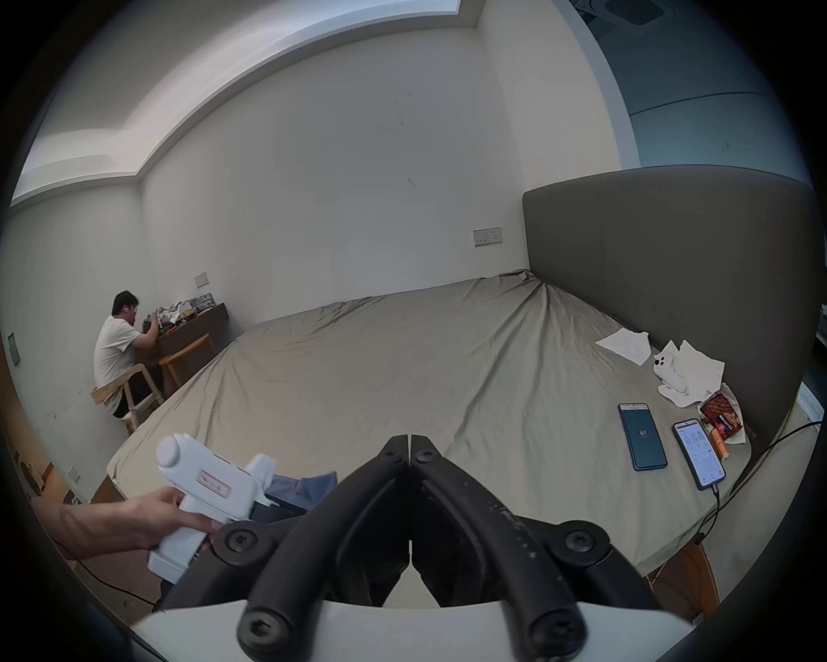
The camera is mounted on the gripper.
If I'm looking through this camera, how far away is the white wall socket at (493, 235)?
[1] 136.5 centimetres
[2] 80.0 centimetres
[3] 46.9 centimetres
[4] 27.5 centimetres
[1]
